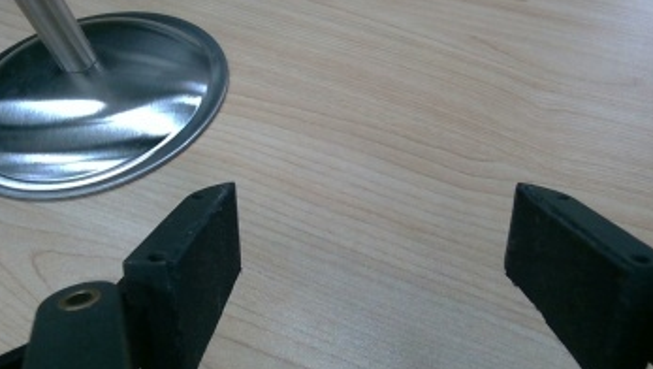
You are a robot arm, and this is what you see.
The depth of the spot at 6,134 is 21 centimeters.
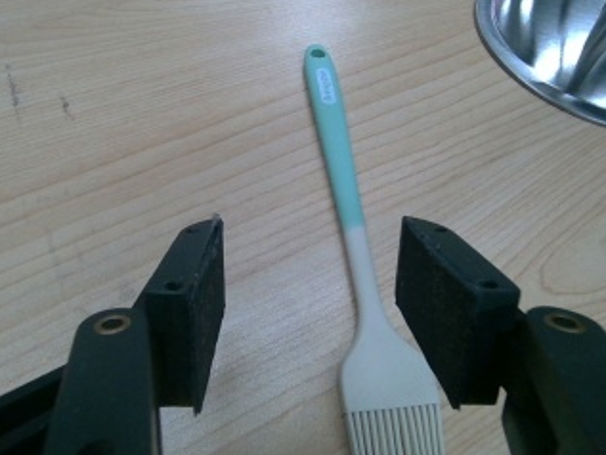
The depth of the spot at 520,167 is 20 centimeters.
